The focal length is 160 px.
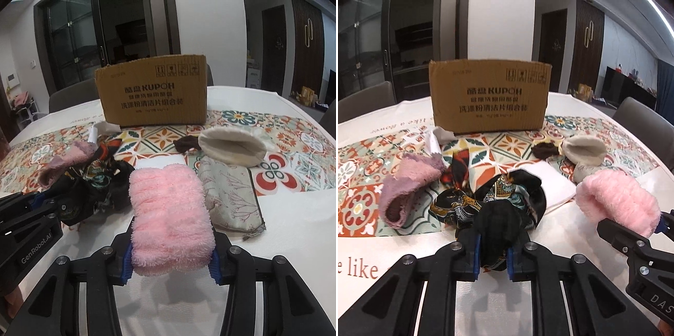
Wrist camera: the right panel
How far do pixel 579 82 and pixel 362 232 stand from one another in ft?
10.034

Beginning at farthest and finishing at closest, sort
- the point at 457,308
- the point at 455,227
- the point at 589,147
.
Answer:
the point at 589,147, the point at 455,227, the point at 457,308

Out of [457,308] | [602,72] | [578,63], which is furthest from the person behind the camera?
[602,72]

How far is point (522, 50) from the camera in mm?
1180

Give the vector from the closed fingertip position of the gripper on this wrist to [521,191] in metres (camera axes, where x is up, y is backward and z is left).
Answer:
(0.019, -0.019, -0.025)

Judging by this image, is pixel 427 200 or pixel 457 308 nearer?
pixel 457 308

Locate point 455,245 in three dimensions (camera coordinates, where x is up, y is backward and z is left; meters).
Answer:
(-0.041, -0.074, 0.026)

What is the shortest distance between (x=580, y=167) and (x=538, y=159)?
80mm

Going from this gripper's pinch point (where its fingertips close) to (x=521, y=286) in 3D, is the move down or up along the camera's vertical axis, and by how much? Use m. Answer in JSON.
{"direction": "down", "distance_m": 0.072}

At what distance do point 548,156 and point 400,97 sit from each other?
3557mm

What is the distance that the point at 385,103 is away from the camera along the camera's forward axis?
0.511 m

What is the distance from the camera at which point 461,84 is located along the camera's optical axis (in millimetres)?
247

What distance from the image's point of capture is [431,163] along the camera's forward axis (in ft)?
0.685

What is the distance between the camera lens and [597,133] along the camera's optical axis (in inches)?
15.92

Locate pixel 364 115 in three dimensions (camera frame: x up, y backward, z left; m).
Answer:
(0.240, -0.453, 0.598)

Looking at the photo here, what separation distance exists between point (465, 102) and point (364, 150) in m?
0.268

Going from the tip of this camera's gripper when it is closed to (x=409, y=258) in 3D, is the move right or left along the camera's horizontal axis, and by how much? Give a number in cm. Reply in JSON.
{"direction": "left", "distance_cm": 3.7}

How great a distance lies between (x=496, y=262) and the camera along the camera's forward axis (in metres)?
0.092

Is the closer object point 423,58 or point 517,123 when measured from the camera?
point 517,123

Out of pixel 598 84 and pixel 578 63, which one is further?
pixel 598 84

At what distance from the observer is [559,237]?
0.165 meters

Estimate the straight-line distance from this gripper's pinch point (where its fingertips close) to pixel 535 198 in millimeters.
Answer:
45

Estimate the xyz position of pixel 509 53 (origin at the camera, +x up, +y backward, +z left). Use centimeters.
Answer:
(104.5, -117.1, -5.7)

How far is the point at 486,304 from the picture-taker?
0.105 meters

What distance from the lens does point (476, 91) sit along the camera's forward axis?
26.3cm

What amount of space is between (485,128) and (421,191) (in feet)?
0.601

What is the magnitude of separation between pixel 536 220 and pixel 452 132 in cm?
24.2
